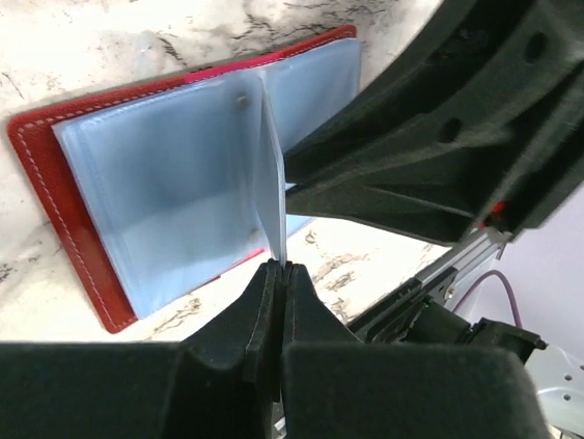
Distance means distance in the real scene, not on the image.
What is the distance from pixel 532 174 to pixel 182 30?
139 mm

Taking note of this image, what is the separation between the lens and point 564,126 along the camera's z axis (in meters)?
0.115

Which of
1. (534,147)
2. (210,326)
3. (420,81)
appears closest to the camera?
(210,326)

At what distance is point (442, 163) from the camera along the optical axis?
15.0 cm

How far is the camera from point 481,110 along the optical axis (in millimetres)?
118

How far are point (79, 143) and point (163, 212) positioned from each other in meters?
0.043

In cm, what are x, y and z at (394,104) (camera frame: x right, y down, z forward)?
(4.2, -4.7, 16.5)

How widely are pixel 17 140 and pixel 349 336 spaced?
0.115 metres

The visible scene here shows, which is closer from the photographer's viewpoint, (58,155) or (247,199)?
(58,155)

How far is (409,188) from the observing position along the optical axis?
0.527 feet

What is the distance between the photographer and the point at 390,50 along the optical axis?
0.241 meters

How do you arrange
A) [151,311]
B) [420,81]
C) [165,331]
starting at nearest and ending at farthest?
[420,81] < [151,311] < [165,331]

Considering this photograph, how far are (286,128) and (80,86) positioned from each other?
0.299 feet

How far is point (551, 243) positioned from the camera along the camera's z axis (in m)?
0.642

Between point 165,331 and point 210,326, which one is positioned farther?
point 165,331

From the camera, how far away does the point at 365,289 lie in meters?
0.374

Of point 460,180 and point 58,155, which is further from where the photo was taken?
point 460,180

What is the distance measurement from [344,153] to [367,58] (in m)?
0.079

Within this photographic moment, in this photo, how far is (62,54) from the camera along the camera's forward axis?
12.6 cm

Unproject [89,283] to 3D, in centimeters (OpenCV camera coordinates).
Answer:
(-8.0, 2.6, 16.3)

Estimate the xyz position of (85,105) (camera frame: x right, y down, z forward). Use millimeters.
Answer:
(-68, -38, 135)

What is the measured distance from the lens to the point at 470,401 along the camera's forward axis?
31 mm

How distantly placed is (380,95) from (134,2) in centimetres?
9.4
